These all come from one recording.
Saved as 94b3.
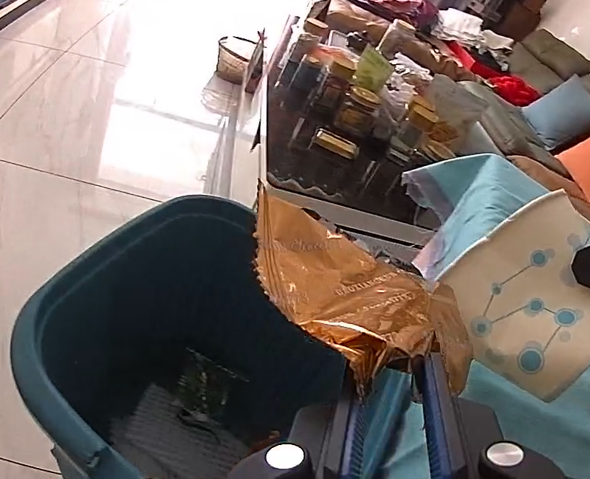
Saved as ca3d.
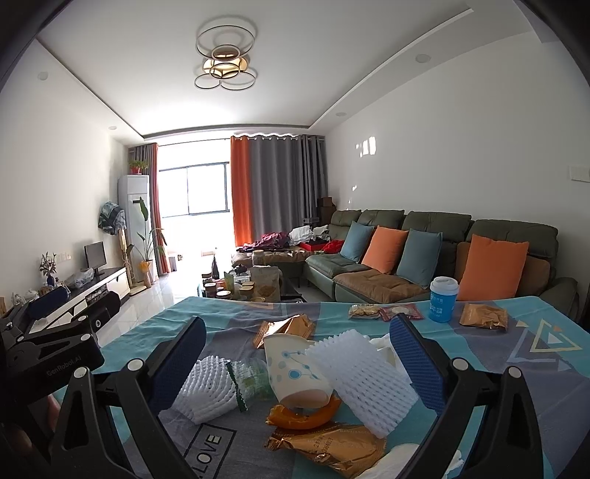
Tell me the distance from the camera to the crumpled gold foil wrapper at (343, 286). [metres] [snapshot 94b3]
Roughly 0.138 m

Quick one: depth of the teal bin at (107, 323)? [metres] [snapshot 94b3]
Roughly 0.294 m

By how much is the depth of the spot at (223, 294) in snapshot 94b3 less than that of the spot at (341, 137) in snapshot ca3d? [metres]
2.881 m

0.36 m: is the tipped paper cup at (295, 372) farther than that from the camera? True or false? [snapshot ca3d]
False

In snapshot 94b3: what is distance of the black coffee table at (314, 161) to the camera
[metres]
Roughly 0.974 m

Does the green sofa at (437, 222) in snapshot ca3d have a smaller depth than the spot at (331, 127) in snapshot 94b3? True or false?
False

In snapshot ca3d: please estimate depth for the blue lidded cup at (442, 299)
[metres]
Roughly 0.335 m

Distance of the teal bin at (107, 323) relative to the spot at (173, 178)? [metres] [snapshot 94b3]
Roughly 1.144 m

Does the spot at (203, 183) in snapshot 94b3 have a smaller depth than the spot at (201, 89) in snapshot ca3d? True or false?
True

